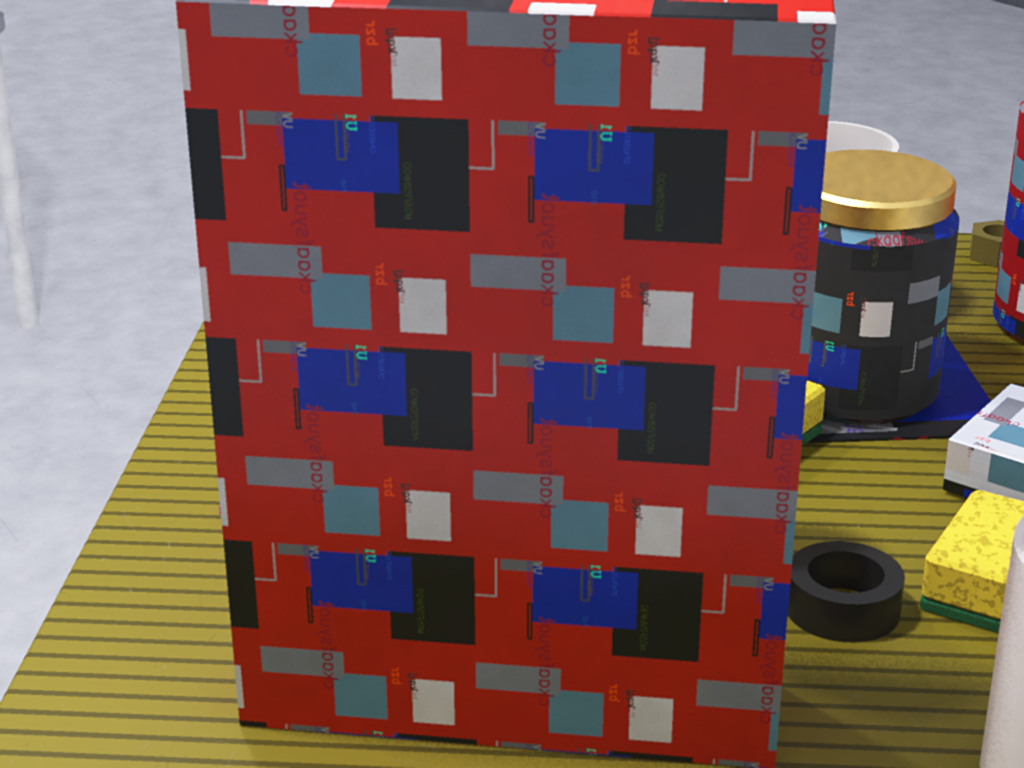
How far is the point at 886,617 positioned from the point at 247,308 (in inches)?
11.92

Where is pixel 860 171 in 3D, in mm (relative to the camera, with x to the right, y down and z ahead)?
(173, -105, 882)

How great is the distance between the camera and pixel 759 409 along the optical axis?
0.594 meters

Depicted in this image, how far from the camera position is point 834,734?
2.232 ft

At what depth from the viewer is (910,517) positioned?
0.822 meters

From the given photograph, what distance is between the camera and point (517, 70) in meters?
0.552

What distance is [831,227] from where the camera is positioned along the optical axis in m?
0.858

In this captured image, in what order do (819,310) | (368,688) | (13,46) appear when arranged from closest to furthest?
(368,688) → (819,310) → (13,46)

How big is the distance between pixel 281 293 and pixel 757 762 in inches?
9.77

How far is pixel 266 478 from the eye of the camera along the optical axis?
2.074 ft

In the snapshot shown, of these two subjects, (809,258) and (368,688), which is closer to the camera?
(809,258)

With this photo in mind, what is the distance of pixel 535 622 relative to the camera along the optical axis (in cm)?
64.5

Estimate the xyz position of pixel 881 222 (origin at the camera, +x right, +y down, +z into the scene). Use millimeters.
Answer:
(176, -77, 847)

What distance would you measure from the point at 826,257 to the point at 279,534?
1.122 feet

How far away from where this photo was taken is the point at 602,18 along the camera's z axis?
21.32 inches

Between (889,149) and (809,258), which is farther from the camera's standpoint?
(889,149)

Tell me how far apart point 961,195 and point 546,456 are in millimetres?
2585
